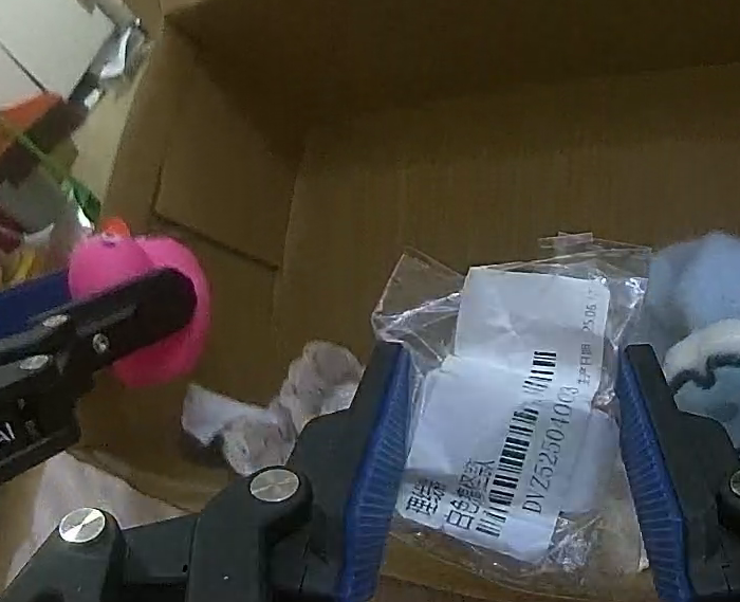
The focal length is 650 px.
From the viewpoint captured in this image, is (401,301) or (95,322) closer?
(401,301)

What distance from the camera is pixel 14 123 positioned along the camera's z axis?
1528mm

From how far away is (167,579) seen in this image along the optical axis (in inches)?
3.02

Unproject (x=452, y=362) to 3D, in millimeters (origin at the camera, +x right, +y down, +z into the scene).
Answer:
(16, 12, 128)

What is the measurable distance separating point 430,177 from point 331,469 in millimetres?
207

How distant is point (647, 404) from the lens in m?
0.094

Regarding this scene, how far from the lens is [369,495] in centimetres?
8.9

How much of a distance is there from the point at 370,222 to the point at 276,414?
0.096 metres

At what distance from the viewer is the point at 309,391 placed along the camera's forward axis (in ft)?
0.861

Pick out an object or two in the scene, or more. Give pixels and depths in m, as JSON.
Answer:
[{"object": "white lacy cloth", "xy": [258, 436], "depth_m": 0.240}, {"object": "white barcode label", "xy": [512, 418], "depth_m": 0.117}]

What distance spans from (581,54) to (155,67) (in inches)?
6.94

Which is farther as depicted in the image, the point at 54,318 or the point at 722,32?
the point at 722,32

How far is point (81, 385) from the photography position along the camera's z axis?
0.153m

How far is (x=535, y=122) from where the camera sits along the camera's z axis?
25.7 cm

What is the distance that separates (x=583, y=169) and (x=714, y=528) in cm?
19.2

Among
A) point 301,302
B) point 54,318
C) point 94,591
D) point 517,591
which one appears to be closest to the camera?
point 94,591

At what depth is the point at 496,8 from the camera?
21.5 cm

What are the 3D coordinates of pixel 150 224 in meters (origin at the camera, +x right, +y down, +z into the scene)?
(-0.092, -0.028, 0.259)
